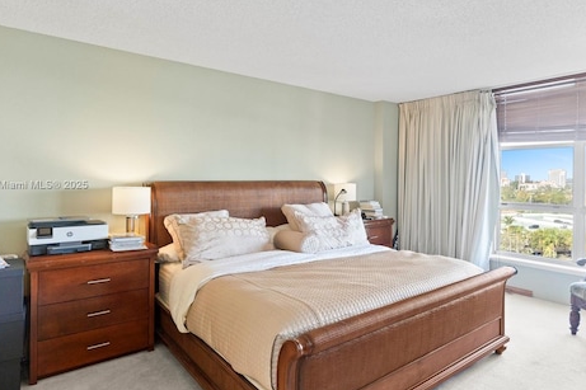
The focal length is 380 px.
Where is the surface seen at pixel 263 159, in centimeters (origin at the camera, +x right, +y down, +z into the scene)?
(-30, -40, 425)

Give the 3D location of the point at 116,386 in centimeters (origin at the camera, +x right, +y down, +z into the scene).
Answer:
(-110, 121, 256)

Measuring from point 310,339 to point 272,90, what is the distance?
3189mm

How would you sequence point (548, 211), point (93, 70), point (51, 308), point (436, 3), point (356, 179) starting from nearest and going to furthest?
1. point (436, 3)
2. point (51, 308)
3. point (93, 70)
4. point (548, 211)
5. point (356, 179)

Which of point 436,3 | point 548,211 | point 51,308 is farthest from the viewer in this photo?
point 548,211

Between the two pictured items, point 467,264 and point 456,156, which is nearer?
point 467,264

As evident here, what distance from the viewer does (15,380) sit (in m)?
2.46

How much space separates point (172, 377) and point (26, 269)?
4.21 ft

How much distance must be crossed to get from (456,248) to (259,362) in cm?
344

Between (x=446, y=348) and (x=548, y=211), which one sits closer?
(x=446, y=348)

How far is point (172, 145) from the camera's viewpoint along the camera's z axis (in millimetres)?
3676

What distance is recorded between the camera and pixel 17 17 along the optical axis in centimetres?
277

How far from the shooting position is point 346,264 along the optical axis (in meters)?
2.87

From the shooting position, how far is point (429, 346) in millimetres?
2233

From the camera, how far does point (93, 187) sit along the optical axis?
131 inches

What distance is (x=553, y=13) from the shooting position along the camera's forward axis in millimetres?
2217

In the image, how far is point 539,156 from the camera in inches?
160

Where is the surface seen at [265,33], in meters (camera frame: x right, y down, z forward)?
(-0.20, -1.22, 2.84)

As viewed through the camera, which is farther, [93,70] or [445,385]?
[93,70]

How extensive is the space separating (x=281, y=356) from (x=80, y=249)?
6.27 ft

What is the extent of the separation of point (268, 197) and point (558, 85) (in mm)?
3332

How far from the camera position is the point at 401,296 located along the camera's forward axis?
7.43ft

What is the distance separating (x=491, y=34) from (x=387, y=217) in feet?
8.49
